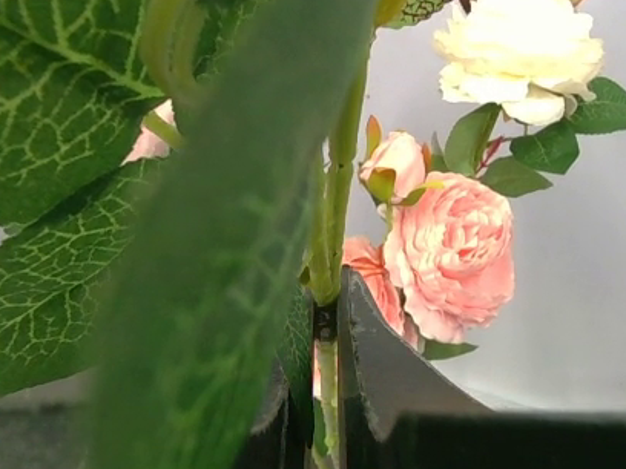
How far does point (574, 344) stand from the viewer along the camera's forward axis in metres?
0.629

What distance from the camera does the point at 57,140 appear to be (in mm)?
90

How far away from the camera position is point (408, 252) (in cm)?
25.6

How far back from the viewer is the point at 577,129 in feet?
0.921

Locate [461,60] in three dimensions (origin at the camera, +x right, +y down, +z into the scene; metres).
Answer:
(0.066, -0.078, 0.262)

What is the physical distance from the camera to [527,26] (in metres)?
0.251

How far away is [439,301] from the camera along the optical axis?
259mm

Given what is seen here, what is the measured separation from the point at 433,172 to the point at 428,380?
0.199m

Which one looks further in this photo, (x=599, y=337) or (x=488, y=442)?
(x=599, y=337)

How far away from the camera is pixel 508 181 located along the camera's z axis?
0.967 feet

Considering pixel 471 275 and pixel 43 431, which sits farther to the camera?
pixel 471 275

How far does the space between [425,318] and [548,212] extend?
33.8 centimetres

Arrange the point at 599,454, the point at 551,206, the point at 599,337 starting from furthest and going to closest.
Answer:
the point at 599,337 → the point at 551,206 → the point at 599,454

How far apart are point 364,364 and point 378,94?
48.8 cm

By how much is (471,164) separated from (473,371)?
484 millimetres

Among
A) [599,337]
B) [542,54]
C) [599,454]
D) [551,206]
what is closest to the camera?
[599,454]

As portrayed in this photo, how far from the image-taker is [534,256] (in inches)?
23.04

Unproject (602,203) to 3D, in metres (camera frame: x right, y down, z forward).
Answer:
(0.259, -0.028, 0.523)

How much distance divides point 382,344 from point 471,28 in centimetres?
20.4

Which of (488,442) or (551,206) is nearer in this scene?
(488,442)

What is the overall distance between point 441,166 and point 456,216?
0.115 feet

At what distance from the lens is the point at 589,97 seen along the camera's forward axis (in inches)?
10.26

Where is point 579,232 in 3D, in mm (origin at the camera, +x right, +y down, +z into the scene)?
(249, -2, 549)
